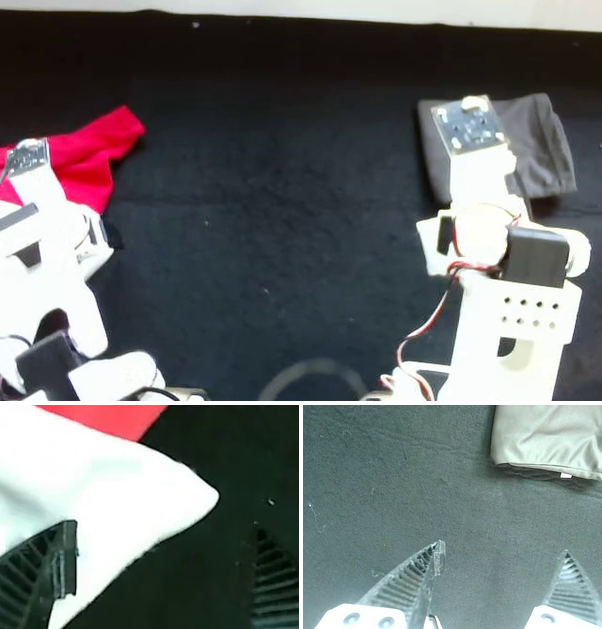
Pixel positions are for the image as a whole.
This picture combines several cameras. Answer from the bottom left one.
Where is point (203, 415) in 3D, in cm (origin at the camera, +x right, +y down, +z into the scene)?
(1.8, -3.4, 15.9)

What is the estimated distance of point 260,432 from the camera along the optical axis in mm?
161

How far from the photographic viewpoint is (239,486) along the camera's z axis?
162mm

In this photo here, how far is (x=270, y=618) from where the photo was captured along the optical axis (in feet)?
0.310

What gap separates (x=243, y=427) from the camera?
16.0cm

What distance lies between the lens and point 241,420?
16.0 centimetres

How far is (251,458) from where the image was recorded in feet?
0.529

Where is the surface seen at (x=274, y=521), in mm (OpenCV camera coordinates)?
(41, 1, 164)

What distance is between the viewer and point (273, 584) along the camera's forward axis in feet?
0.337

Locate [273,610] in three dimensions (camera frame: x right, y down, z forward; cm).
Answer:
(2.4, 1.7, 9.6)

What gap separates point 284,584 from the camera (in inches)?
4.03

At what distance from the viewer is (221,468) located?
0.161 m
